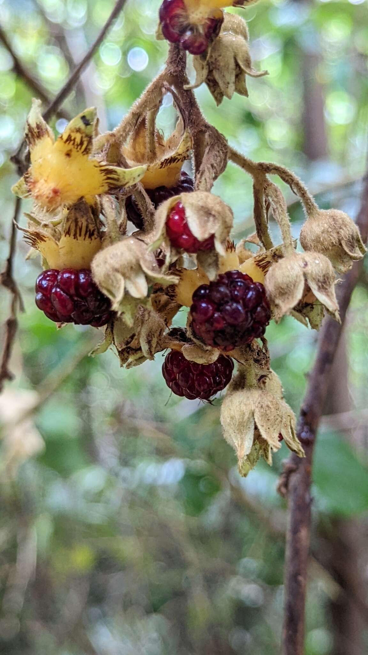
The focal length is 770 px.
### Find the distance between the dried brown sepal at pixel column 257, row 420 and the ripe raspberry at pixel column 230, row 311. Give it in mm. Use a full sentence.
Measured point to point, the dried brown sepal at pixel column 257, row 420 and the ripe raspberry at pixel column 230, row 311 are 23 millimetres apart.

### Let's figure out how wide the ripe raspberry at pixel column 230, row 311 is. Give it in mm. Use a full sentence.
A grasp on the ripe raspberry at pixel column 230, row 311 requires a jaw opening of about 12 millimetres.

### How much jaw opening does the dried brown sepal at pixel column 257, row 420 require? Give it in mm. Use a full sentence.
Edge to edge, the dried brown sepal at pixel column 257, row 420 spans 12 millimetres.

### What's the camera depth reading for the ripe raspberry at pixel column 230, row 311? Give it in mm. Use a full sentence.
The camera is separated from the ripe raspberry at pixel column 230, row 311 by 111 millimetres.

